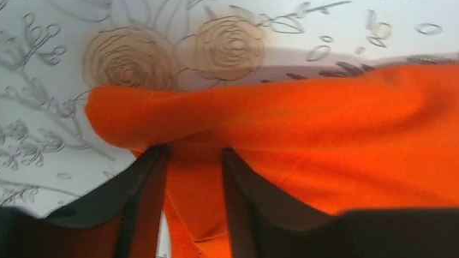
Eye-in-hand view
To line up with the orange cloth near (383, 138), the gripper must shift right.
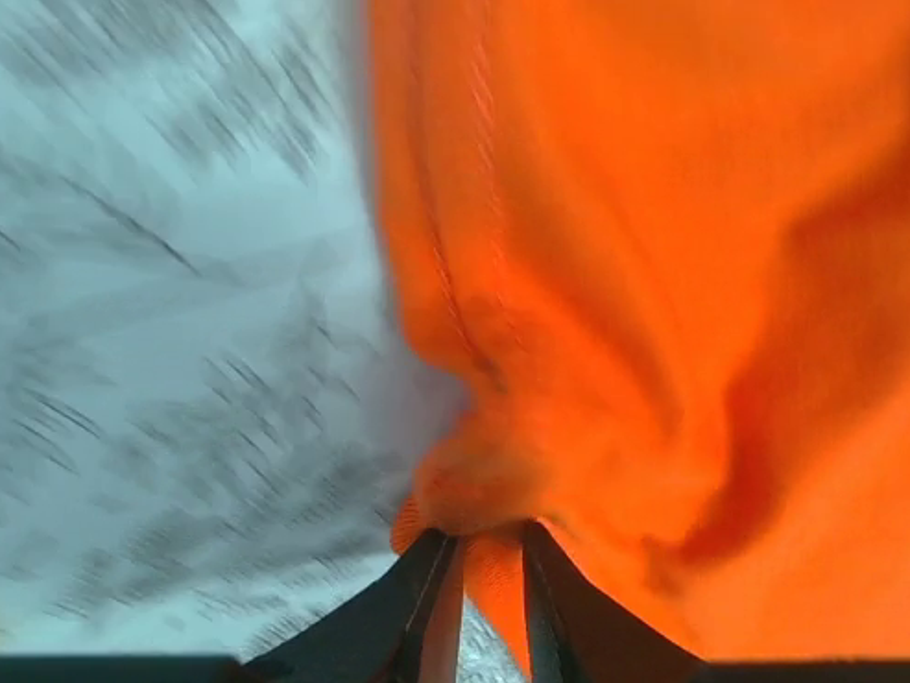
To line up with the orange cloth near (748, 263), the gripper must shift right.
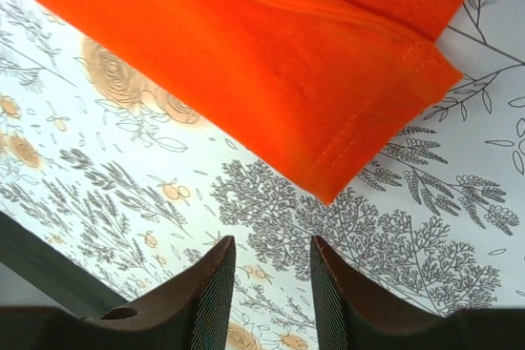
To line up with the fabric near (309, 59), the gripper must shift right.
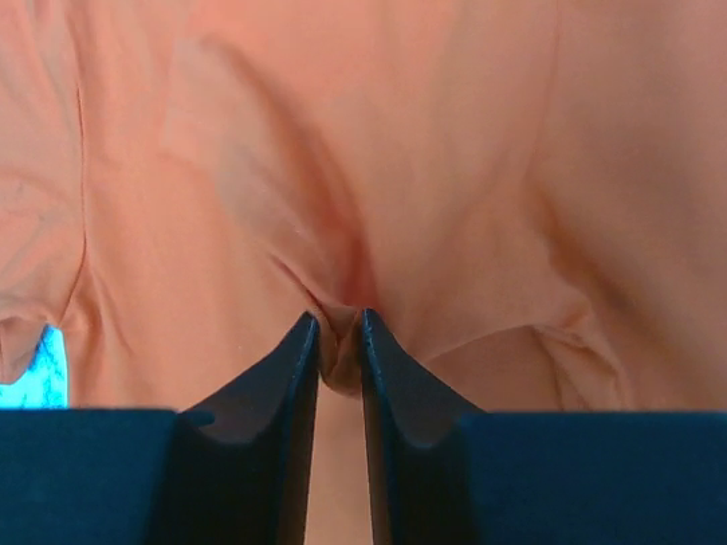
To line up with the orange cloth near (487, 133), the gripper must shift right.
